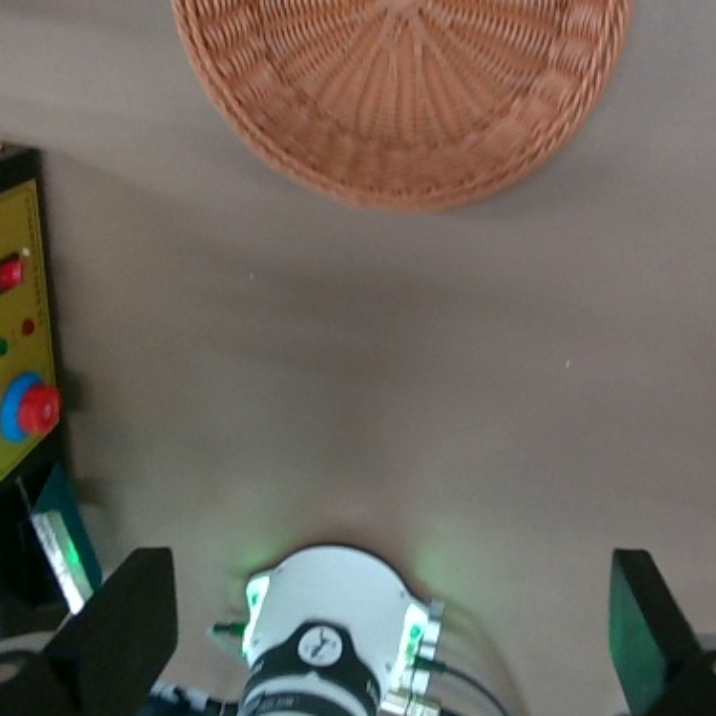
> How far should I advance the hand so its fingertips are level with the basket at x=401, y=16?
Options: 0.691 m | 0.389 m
0.389 m
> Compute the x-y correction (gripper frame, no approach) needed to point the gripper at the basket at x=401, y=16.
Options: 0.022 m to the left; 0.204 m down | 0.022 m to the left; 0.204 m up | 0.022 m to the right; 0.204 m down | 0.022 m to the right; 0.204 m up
0.022 m to the left; 0.204 m up
